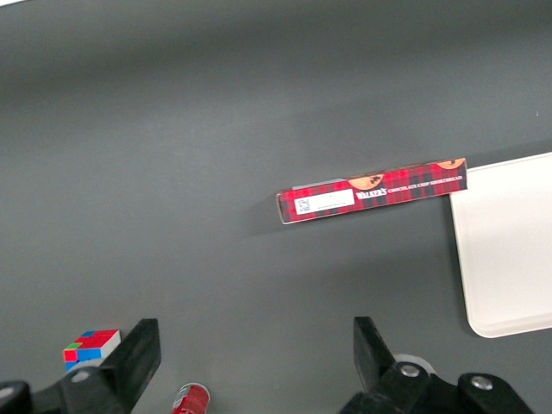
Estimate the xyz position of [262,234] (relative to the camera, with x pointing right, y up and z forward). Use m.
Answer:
(-0.024, -0.034, 0.511)

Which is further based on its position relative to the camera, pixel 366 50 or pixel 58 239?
pixel 58 239

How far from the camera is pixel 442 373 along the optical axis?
20.87 inches

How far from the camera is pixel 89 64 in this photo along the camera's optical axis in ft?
1.60

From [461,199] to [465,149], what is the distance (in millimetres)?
74

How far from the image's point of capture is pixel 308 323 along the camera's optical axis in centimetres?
52.6

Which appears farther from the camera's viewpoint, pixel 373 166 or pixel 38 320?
pixel 38 320

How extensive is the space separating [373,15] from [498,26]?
0.18m

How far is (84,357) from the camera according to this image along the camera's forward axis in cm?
47.2

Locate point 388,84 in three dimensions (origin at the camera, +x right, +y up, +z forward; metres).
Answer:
(0.160, 0.184, 0.485)

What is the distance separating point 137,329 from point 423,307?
489mm

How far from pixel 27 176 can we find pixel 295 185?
0.41 metres

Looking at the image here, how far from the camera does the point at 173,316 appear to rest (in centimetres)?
52.8

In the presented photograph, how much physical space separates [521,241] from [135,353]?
0.57 m

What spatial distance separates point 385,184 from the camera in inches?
16.49

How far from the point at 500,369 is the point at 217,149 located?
0.56 meters

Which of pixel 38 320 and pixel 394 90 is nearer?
pixel 394 90

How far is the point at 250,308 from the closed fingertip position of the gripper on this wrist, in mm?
376

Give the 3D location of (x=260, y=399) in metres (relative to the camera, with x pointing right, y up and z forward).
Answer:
(-0.029, -0.306, 0.541)

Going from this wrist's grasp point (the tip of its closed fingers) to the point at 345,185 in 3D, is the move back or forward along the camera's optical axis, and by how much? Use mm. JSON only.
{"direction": "forward", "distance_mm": 256}

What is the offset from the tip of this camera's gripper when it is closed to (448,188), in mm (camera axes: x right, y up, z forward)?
(226, 82, 256)

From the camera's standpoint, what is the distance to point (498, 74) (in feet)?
1.57

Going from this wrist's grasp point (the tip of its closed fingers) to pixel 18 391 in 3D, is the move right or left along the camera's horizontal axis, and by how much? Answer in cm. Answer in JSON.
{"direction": "left", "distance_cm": 6.2}

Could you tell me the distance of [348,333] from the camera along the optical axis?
52.6 cm

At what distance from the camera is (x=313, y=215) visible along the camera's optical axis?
426 millimetres
